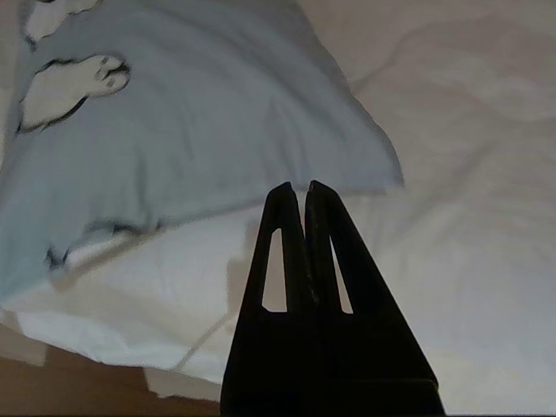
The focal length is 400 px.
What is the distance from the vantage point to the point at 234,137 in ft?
1.047

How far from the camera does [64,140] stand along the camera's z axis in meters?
0.314

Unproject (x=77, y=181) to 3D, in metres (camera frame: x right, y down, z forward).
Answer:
(-0.161, -0.022, 0.314)

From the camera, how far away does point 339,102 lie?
0.325 m

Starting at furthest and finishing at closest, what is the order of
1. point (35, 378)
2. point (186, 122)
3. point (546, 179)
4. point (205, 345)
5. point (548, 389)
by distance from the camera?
point (35, 378) → point (205, 345) → point (546, 179) → point (548, 389) → point (186, 122)

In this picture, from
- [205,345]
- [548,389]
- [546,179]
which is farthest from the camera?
[205,345]

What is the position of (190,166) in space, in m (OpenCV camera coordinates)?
(-0.071, -0.034, 0.323)

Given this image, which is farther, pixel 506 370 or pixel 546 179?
pixel 546 179

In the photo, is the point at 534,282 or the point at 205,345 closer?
the point at 534,282

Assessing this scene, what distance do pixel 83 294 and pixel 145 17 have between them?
31.4 cm

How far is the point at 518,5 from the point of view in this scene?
55.6 centimetres

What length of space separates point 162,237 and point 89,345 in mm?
315

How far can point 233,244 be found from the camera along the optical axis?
0.401 m

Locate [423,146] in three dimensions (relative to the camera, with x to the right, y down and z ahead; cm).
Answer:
(16.1, -6.9, 43.8)

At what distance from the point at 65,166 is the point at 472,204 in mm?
374

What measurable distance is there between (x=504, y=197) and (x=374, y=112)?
170 mm

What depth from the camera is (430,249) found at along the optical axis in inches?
14.83

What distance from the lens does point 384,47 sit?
0.532m

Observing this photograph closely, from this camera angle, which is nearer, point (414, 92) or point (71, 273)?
point (71, 273)

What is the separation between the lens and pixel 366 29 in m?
0.555

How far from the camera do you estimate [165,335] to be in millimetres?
493

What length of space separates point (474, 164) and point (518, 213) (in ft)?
0.222

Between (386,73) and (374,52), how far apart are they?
4.6 centimetres
